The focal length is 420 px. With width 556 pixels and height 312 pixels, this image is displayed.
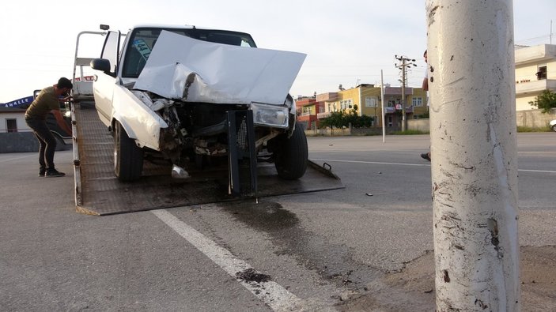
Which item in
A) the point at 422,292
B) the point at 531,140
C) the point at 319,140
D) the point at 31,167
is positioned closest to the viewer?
the point at 422,292

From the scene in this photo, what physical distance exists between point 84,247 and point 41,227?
1.03m

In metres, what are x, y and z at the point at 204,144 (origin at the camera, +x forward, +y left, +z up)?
(4.87, 0.86, 0.13)

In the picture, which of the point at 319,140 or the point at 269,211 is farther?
the point at 319,140

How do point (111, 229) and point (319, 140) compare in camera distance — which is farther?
point (319, 140)

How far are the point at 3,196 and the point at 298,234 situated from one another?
4.96m

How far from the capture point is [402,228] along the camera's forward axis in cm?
382

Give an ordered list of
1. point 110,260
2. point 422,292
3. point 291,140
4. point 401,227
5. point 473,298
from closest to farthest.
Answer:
point 473,298 → point 422,292 → point 110,260 → point 401,227 → point 291,140

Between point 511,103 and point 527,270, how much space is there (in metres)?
1.60

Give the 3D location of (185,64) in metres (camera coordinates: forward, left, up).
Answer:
(4.93, 1.09, 1.08)

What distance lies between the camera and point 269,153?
6227 millimetres

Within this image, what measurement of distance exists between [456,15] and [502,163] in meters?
0.60

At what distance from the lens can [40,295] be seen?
2648 millimetres

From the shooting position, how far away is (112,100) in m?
5.50

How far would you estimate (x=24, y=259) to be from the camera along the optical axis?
10.9ft

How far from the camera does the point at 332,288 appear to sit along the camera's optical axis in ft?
8.61

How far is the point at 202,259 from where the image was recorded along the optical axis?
3.19 m

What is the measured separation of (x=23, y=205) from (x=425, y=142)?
1690cm

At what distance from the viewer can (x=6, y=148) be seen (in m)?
25.5

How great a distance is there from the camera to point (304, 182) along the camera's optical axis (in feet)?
19.4

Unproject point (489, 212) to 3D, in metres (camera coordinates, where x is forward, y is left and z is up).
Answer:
(1.62, -0.82, -0.22)

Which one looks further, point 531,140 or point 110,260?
point 531,140

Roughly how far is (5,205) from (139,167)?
186 cm
